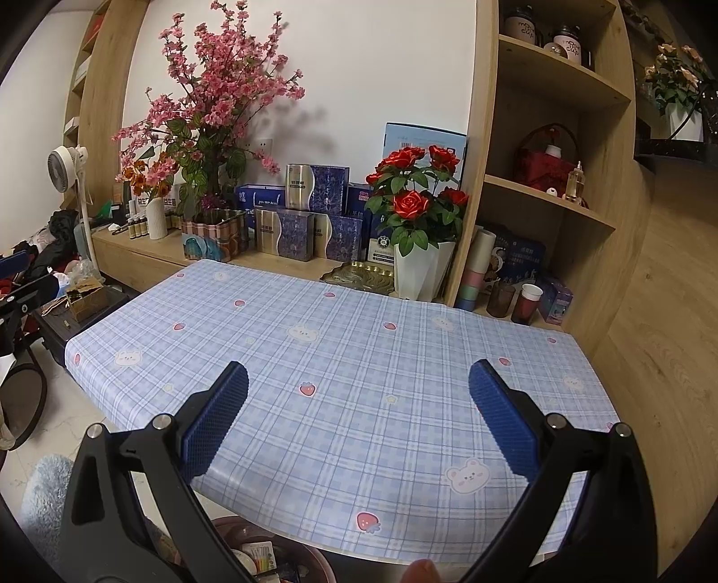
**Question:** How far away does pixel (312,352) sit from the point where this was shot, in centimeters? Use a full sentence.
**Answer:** Pixel (312,352) has a depth from the camera of 50 centimeters.

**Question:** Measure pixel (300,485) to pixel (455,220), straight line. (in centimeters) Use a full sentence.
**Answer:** Taking depth into account, pixel (300,485) and pixel (455,220) are 63 centimeters apart.

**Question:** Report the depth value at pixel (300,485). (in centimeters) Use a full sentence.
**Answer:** The z-distance from the camera to pixel (300,485) is 27 centimeters.

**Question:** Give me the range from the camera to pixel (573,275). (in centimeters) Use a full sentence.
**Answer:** From where the picture was taken, pixel (573,275) is about 69 centimeters away.

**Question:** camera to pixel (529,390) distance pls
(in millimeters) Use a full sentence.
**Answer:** From where the picture was taken, pixel (529,390) is about 443 millimeters away.

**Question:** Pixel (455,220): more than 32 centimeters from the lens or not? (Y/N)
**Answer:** Y

